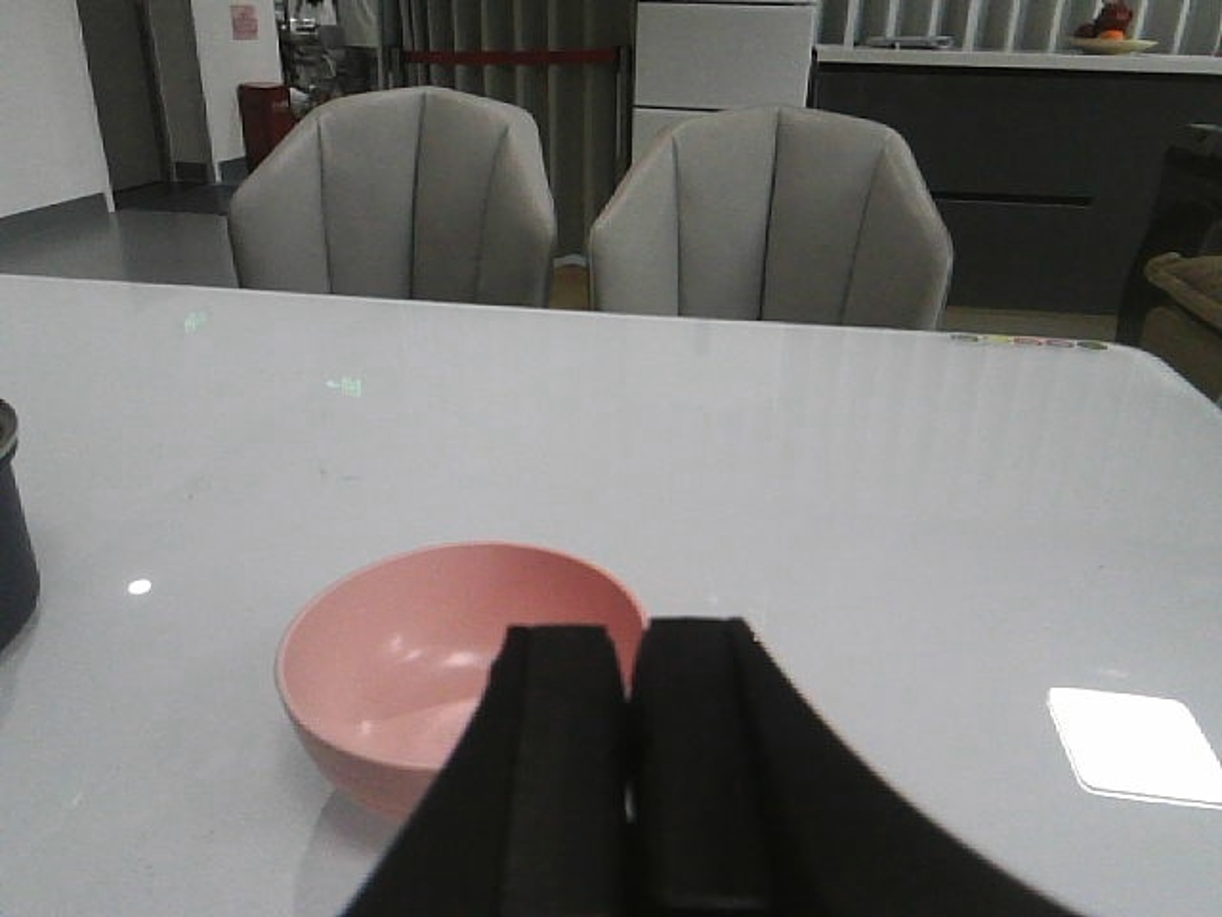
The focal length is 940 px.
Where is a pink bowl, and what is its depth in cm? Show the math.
Pixel: (384, 660)
Opposite edges: (301, 741), (590, 566)
Size in pixels = sqrt((590 - 301)^2 + (741 - 566)^2) = 338 px
Actual size: about 13.0 cm
Depth = focal length * actual size / size in pixels = 940 * 13.0 / 338 = 36.2 cm
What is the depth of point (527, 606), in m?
0.40
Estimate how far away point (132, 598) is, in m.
0.46
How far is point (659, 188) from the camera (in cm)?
128.8
